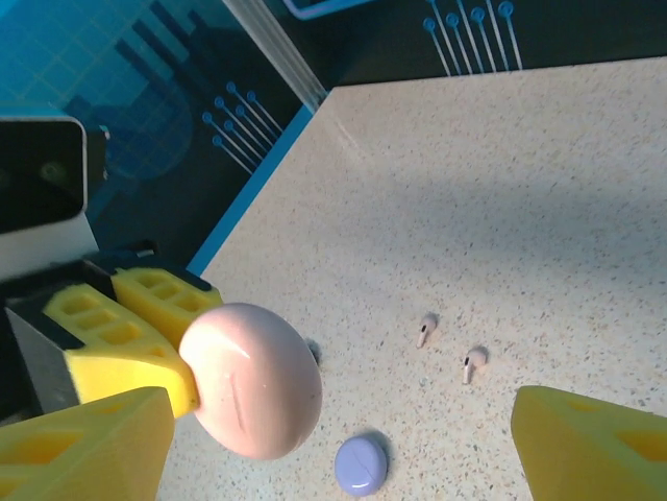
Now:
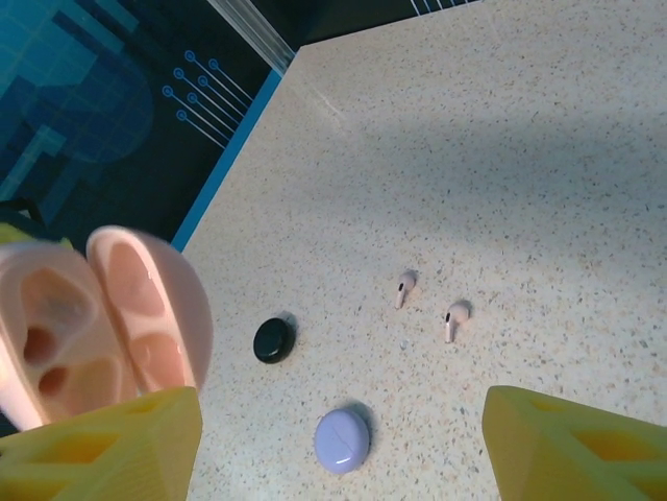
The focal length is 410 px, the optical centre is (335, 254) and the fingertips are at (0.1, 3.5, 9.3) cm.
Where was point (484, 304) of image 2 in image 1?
[499, 352]
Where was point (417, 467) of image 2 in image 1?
[431, 496]
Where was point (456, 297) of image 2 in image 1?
[474, 343]
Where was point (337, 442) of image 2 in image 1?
[357, 466]
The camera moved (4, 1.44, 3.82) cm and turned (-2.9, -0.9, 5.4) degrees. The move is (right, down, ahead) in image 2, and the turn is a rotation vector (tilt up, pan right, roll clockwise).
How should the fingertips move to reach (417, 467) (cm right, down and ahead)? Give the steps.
Same point in image 1: (431, 496)
Lens distortion: small
With the camera's turn undone = (431, 496) rotated by (2.9, 0.9, -5.4) degrees = (456, 460)
Shift in x = 456 − 417 = 39 px
Pixels from centre = 456 − 335 = 121 px
Depth = (focal length × move right − pixels from centre × move ahead) / shift = (410 × 4 − 121 × 3.82) / 39 = (1640 − 462.22) / 39 = 1177.78 / 39 = 30.2 cm
Right of the camera ≈ 6.2 cm
Down from the camera ≈ 15.8 cm
From the fingertips = (right, down, depth) − fingertips = (6.2, 15.8, 30.2) − (0.1, 3.5, 9.3) = (6.1, 12.3, 20.9) cm
Is that point where the fingertips would close? no
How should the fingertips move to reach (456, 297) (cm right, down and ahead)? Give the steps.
Same point in image 1: (474, 343)
Lens distortion: small
With the camera's turn undone = (474, 343) rotated by (2.9, 0.9, -5.4) degrees = (487, 308)
Shift in x = 487 − 456 = 31 px
Pixels from centre = 487 − 335 = 152 px
Depth = (focal length × move right − pixels from centre × move ahead) / shift = (410 × 4 − 152 × 3.82) / 31 = (1640 − 580.64) / 31 = 1059.36 / 31 = 34.2 cm
Right of the camera = (x − centre x) × depth / focal length = (456 − 335) × 34.2 / 410 = 10.1 cm
Down from the camera = (y − centre y) × depth / focal length = (297 − 254) × 34.2 / 410 = 3.6 cm
From the fingertips = (right, down, depth) − fingertips = (10.1, 3.6, 34.2) − (0.1, 3.5, 9.3) = (10.0, 0.1, 24.9) cm
Is that point where the fingertips would close? no
